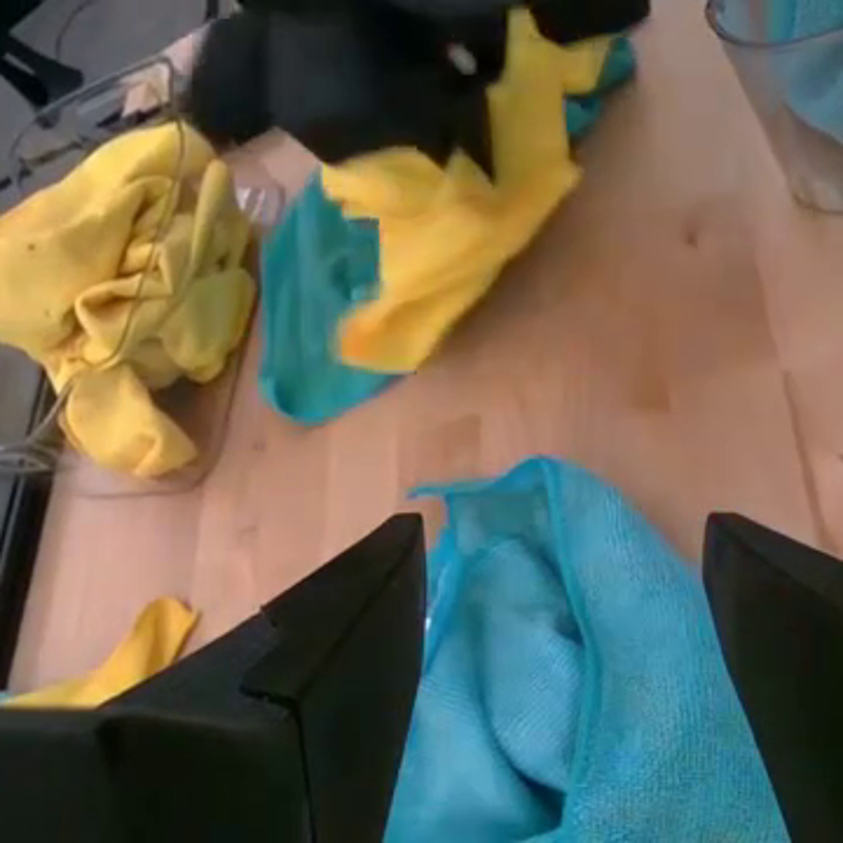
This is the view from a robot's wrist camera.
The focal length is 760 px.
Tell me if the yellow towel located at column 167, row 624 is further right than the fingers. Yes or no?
No.
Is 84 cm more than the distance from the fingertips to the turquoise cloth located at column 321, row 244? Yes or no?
Yes.
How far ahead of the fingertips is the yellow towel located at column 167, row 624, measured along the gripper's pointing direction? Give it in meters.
It's 0.258 m.
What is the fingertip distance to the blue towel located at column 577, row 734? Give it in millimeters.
That's about 161 mm.
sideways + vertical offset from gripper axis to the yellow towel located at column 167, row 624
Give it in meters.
It's 0.193 m to the left and 0.188 m down.
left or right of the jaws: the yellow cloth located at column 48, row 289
Going by the photo, left.
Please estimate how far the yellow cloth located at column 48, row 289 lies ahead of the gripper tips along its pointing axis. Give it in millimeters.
About 322 mm, forward only.
